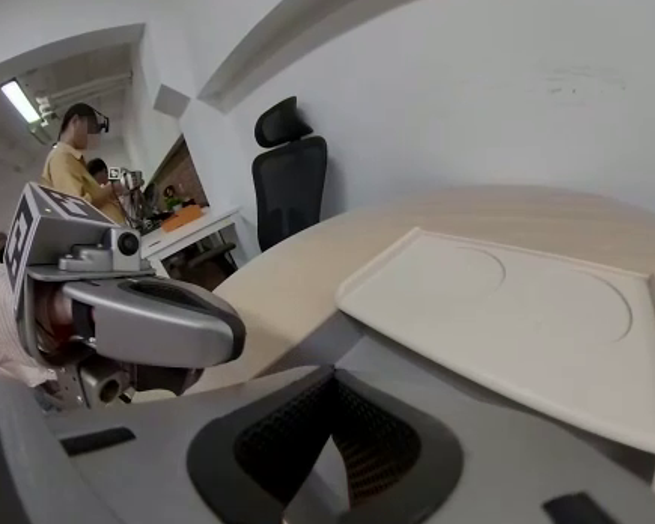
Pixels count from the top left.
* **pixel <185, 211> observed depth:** 1229 millimetres
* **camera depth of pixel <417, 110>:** 589 millimetres
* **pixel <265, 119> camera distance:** 911 millimetres
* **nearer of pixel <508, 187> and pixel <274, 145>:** Pixel <508, 187>
